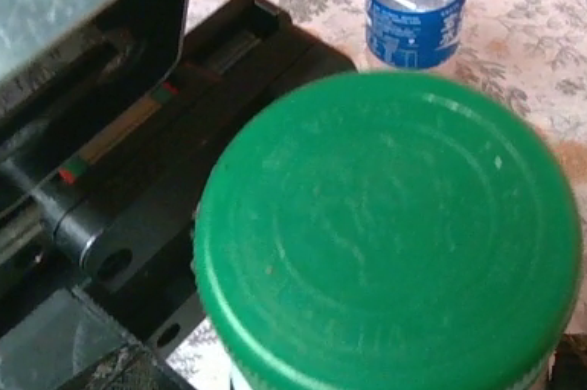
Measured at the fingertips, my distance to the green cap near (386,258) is 48 mm.
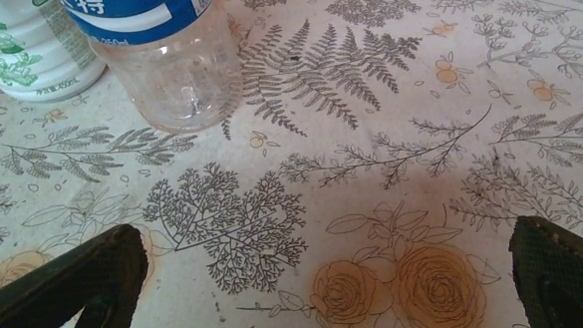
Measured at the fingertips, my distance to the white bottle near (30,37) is 200 mm.
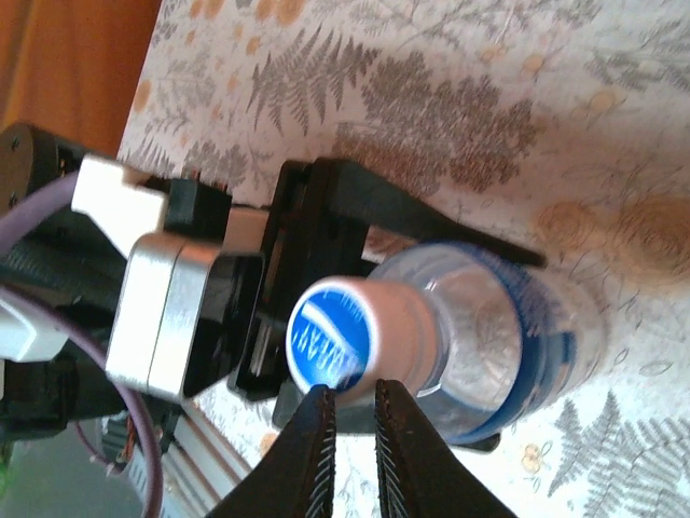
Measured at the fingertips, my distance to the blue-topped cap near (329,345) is 15 mm.
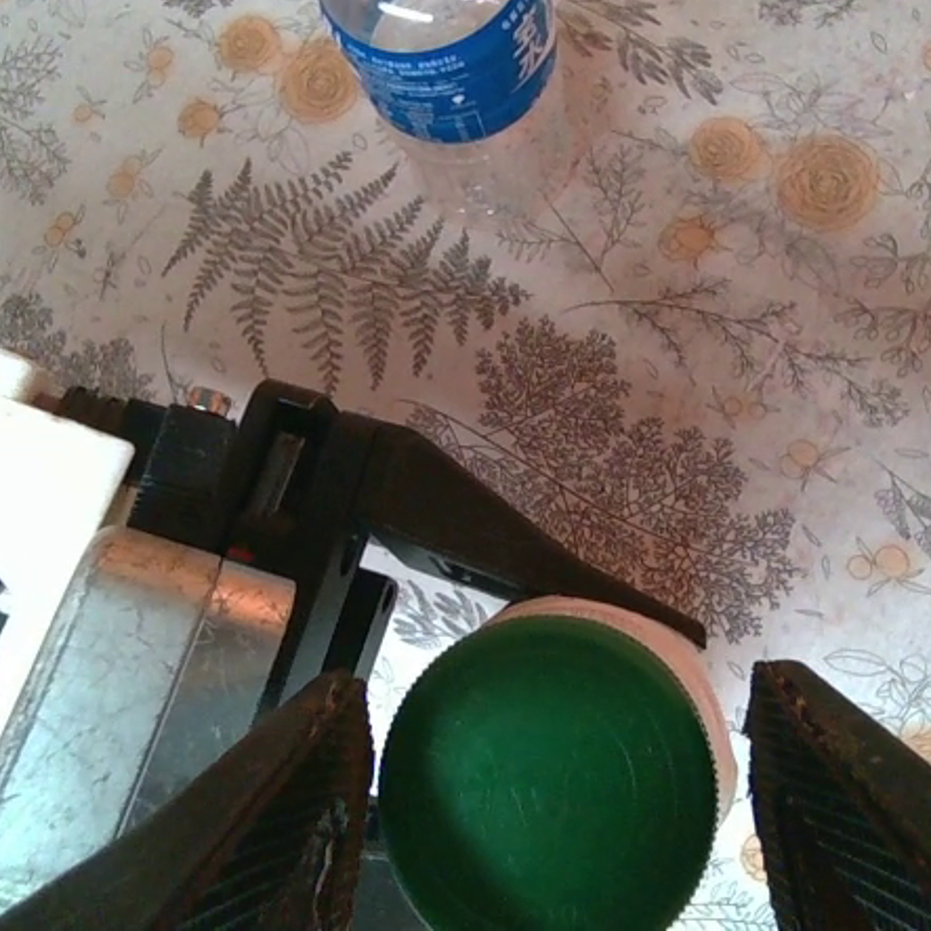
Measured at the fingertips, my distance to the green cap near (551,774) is 7 mm.
